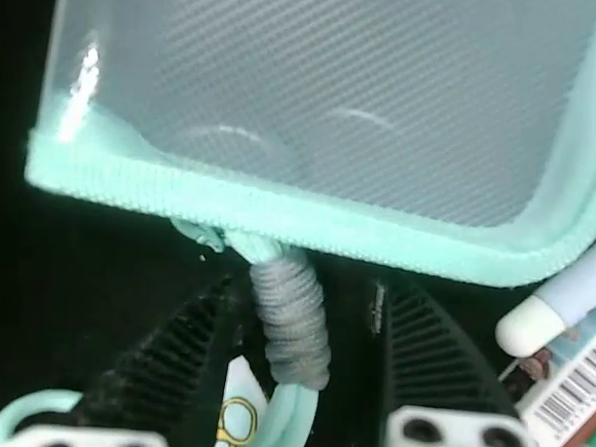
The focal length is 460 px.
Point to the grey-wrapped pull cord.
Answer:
(293, 332)

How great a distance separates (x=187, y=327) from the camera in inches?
4.64

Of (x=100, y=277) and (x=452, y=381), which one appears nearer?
(x=452, y=381)

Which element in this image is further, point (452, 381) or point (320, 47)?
point (320, 47)

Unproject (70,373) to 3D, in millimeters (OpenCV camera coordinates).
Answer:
(-71, 47, 146)

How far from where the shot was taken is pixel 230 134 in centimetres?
14.2

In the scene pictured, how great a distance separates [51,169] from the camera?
11.4cm

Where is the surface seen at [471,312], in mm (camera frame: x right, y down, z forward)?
(51, 26, 135)

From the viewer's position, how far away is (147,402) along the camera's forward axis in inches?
3.80

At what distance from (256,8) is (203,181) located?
5.6 cm

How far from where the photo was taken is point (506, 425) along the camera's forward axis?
0.280 ft

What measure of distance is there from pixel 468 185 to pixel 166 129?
94 millimetres

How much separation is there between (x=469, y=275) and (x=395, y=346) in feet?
0.100

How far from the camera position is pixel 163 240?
5.48 inches

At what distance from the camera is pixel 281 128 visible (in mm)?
142

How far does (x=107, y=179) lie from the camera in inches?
4.53

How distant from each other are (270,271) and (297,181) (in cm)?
3.0
